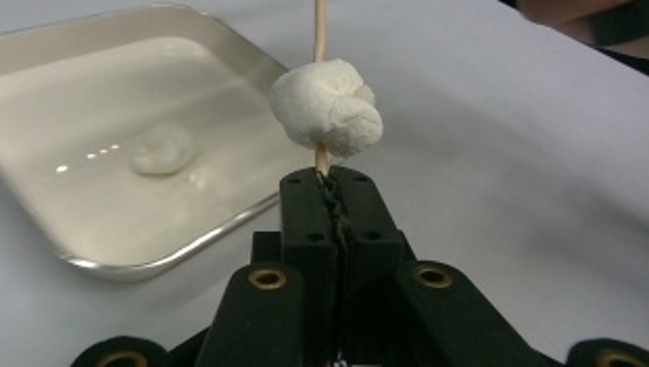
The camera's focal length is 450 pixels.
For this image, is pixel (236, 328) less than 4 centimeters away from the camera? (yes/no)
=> No
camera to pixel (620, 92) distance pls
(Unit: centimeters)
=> 39.6 centimeters
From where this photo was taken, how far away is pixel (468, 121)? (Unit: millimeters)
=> 299 millimeters
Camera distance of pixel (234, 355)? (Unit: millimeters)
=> 55 millimeters
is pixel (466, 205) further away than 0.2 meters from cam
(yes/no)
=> Yes
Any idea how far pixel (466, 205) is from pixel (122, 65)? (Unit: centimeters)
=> 19.8 centimeters
